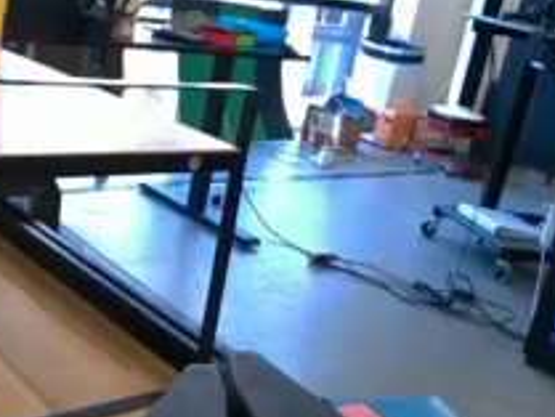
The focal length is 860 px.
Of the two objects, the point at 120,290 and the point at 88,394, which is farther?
the point at 120,290

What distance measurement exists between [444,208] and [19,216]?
3.685 m

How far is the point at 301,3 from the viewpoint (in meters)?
4.930

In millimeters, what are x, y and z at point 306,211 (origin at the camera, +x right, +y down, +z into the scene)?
(119, 14, 4081)

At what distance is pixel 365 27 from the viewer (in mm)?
5281

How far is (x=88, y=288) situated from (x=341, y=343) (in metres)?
2.283

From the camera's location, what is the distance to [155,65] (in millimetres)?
3076

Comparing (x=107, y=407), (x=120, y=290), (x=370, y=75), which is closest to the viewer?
(x=107, y=407)

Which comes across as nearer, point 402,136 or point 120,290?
point 120,290

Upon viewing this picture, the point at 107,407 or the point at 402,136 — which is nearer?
the point at 107,407

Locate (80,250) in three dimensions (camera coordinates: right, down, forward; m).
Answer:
(-0.149, 0.032, 0.635)

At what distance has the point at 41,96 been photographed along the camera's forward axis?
1.625 feet

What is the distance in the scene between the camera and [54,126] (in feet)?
1.425

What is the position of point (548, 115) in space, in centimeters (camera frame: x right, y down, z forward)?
(134.5, -46.8, 463.5)

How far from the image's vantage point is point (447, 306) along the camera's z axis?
10.961 ft

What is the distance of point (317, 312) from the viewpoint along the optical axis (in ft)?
9.900

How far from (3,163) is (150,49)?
2.509 meters

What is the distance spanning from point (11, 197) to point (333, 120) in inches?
174.57

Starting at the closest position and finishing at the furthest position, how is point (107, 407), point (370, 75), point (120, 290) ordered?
point (107, 407) → point (120, 290) → point (370, 75)

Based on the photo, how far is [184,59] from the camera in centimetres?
322.5

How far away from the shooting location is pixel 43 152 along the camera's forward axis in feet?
1.239

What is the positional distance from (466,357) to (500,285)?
0.828 metres
